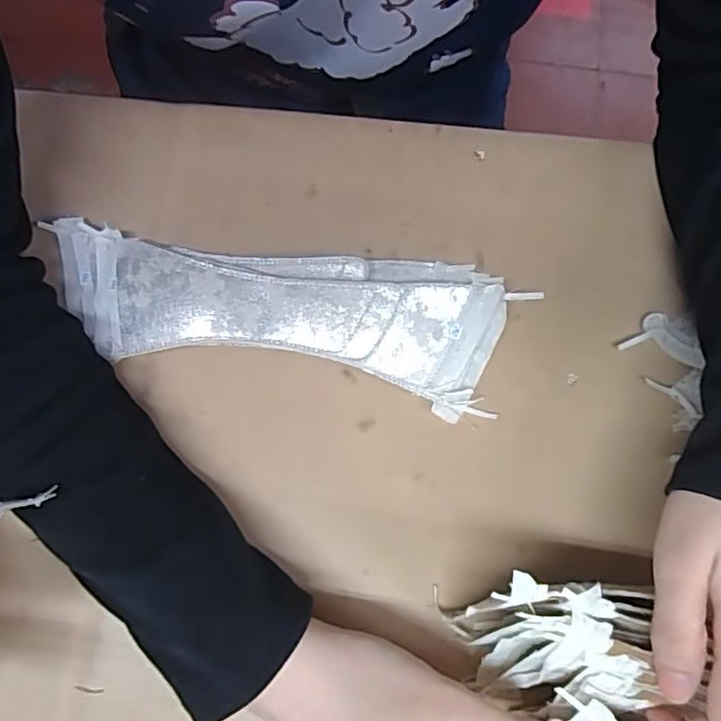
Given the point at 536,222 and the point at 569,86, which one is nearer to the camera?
the point at 536,222

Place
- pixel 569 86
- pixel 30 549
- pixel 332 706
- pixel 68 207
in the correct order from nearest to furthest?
pixel 332 706
pixel 30 549
pixel 68 207
pixel 569 86

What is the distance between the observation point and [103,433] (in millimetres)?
265

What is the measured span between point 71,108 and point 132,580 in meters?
0.273

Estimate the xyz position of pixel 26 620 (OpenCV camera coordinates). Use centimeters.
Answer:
(-16.0, 12.4, 29.0)

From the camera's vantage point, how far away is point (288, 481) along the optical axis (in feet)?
1.008

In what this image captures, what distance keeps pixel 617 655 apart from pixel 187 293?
251mm

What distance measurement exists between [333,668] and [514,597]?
7.8cm

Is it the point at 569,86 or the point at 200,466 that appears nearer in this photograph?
the point at 200,466

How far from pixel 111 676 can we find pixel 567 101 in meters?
1.316

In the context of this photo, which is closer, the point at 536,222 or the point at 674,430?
the point at 674,430

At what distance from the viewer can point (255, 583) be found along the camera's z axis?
25.6cm

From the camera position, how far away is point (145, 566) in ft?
0.811

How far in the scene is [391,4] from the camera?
303 mm

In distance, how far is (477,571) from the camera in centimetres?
30.1

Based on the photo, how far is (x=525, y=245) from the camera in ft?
1.129

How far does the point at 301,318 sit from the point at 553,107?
3.876 feet

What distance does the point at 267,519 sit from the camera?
30.1cm

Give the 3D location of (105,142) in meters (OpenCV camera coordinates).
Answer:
(-0.150, -0.129, 0.356)

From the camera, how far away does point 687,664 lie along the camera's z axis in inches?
9.03

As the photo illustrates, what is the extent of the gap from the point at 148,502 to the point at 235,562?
0.148 ft

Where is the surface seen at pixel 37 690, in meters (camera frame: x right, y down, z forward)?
(-0.151, 0.154, 0.282)

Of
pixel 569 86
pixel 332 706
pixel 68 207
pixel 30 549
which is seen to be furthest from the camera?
pixel 569 86
